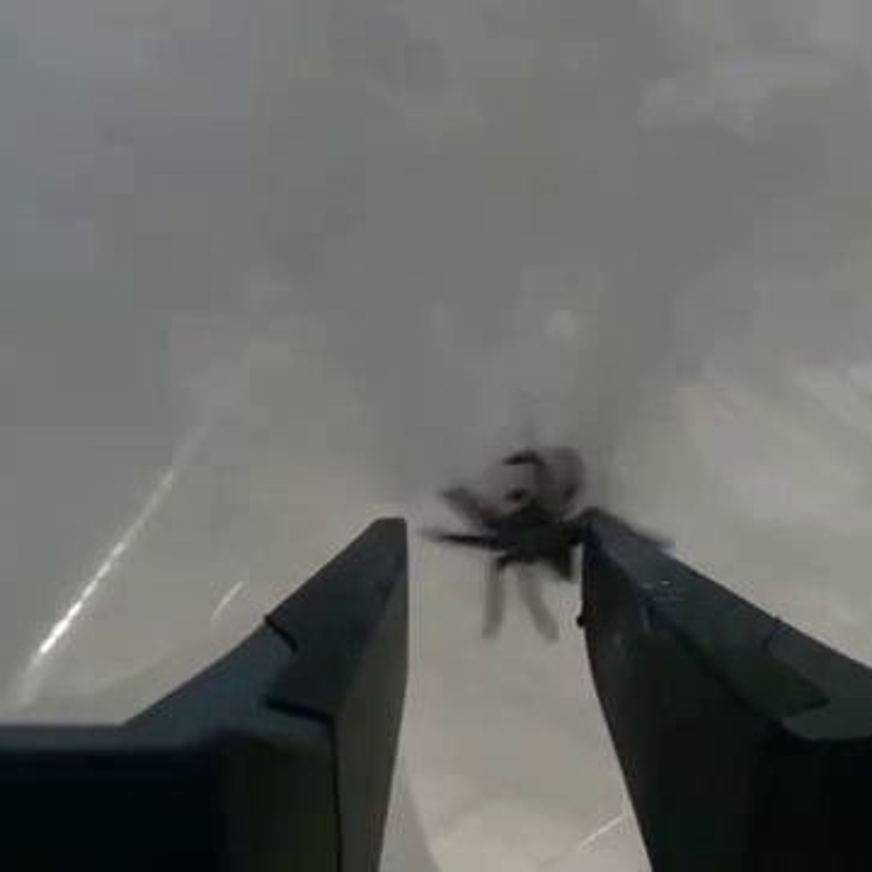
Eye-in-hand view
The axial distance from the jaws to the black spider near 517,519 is 0.011 m.
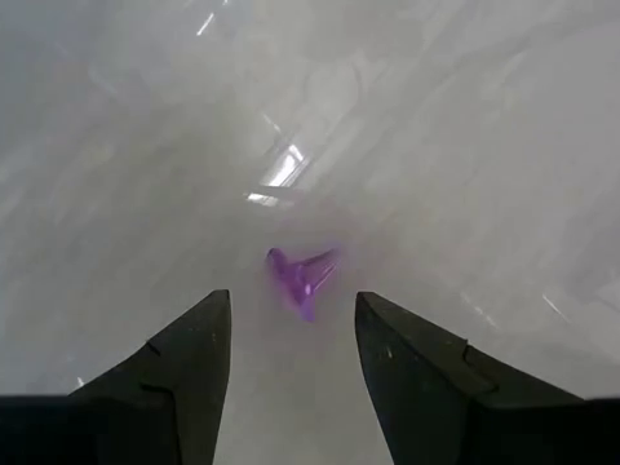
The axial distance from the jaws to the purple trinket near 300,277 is 0.018 m.
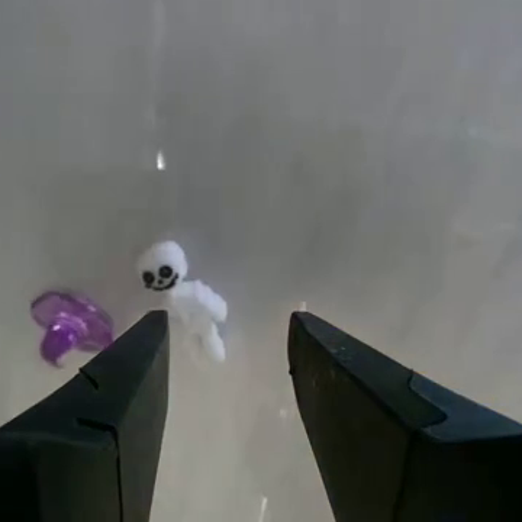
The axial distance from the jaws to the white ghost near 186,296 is 0.023 m.
